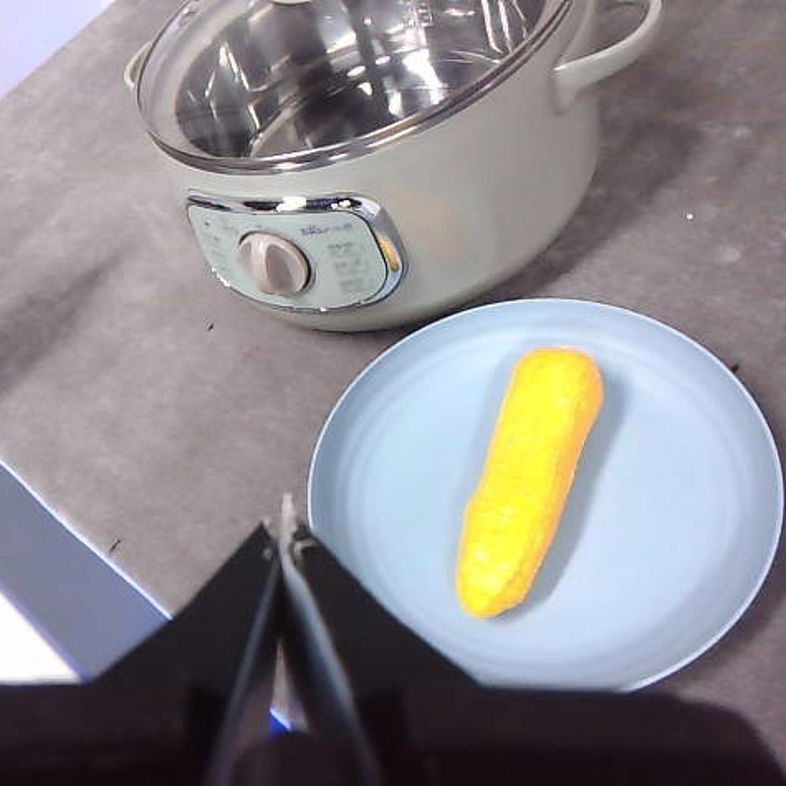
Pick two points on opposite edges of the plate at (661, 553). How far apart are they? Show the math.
True size ≈ 19.5 cm
Edge pixels: (407, 338), (712, 643)
Apparent size = √((712 - 407)² + (643 - 338)²) = 431 px
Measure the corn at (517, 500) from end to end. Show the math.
True size ≈ 12.7 cm
Edge pixels: (478, 616), (569, 350)
Apparent size = √((569 - 478)² + (616 - 350)²) = 281 px
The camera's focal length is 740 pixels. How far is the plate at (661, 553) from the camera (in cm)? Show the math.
Depth = focal length × true size / apparent size = 740 × 19.5 / 431 = 33.5 cm
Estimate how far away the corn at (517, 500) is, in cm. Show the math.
Depth = focal length × true size / apparent size = 740 × 12.7 / 281 = 33.4 cm
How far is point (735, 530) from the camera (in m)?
0.305
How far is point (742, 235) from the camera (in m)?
0.392
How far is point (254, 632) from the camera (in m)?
0.092
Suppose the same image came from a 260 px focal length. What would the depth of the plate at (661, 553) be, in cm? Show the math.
Depth = focal length × true size / apparent size = 260 × 19.5 / 431 = 11.8 cm
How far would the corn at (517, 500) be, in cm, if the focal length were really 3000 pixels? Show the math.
Depth = focal length × true size / apparent size = 3000 × 12.7 / 281 = 135.6 cm
